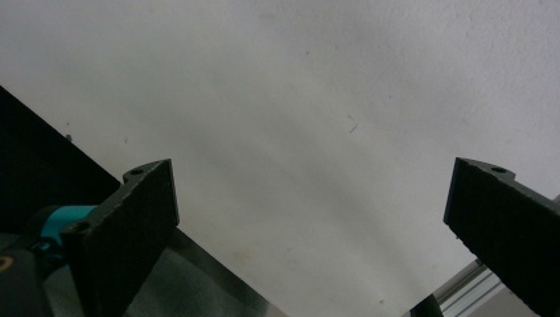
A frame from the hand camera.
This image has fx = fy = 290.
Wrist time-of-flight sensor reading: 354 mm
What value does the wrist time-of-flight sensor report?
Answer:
The wrist time-of-flight sensor reports 354 mm.
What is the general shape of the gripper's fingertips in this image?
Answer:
The fingertips are blocky and angular, with flat inner faces.
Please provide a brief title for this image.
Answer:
Open Gripper Facing a Pale Surface
please estimate depth for the aluminium rail located at <462, 288>
Use mm.
Answer:
about 163 millimeters
Depth reading at pixel <486, 81>? Use mm.
Answer:
about 136 millimeters
Given pixel <390, 111> and pixel <385, 295>, return the one farther from the camera.
Answer:
pixel <385, 295>
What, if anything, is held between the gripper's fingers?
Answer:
Nothing is held between the gripper's fingers.
